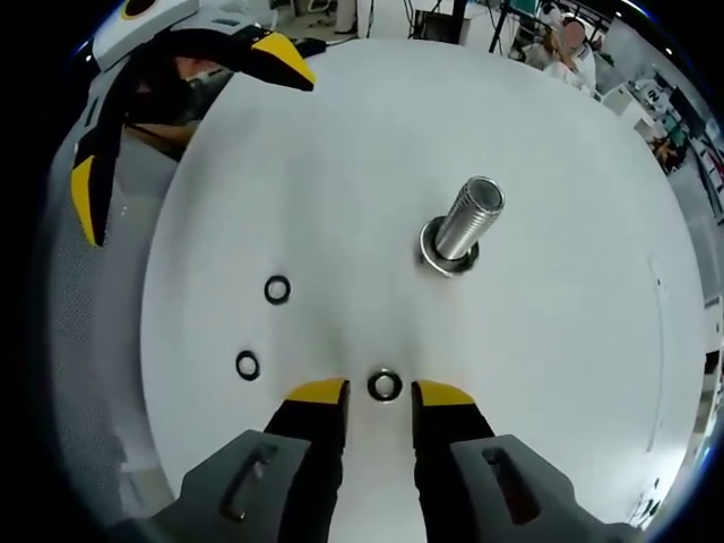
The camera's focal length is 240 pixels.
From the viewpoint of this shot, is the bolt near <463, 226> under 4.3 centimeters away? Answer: No.
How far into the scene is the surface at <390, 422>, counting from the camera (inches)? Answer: Roughly 4.6 inches.
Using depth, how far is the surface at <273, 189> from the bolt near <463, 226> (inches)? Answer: Roughly 5.4 inches.
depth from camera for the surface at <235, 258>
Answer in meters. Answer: Roughly 0.146 meters.
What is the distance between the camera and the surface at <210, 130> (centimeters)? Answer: Roughly 19.3 centimeters.
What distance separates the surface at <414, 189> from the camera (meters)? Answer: Roughly 0.159 meters.
